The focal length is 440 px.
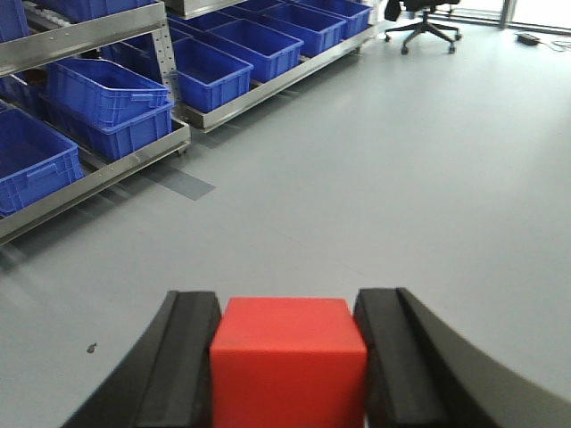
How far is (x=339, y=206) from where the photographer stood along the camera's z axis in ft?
6.095

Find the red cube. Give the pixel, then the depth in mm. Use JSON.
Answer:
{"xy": [288, 357], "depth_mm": 94}

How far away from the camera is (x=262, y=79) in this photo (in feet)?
8.097

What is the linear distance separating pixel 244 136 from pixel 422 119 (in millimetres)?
994

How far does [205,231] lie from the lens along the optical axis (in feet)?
5.778

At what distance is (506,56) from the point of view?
127.23 inches

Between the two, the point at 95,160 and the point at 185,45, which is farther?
the point at 185,45

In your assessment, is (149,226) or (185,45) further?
(185,45)

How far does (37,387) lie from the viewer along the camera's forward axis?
123.0 cm

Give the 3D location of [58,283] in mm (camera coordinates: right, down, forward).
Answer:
(-791, 293, 1553)

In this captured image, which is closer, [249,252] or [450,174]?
[249,252]

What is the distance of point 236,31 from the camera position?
2.739 metres

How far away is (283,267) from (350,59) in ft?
7.547

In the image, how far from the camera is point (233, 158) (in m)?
2.237

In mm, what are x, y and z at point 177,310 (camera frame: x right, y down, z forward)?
(-26, 27, 106)

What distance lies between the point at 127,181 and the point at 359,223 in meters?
1.110

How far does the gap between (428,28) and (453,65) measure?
0.574 meters

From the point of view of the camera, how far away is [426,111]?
2554 mm
